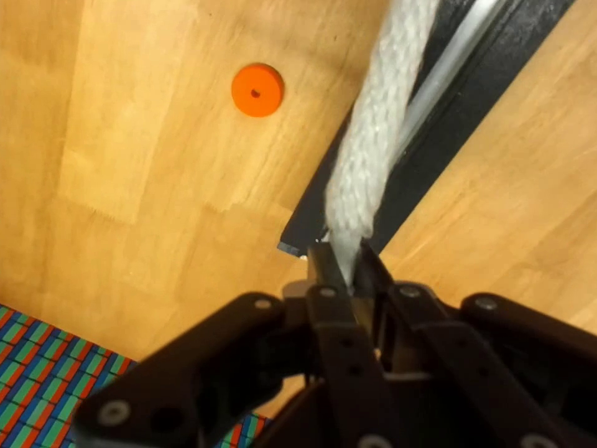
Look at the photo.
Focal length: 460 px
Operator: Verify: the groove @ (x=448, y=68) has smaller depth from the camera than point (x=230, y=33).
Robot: Yes.
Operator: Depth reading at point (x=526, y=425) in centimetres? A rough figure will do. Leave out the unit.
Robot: 8
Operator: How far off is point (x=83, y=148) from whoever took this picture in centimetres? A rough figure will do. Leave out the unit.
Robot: 38
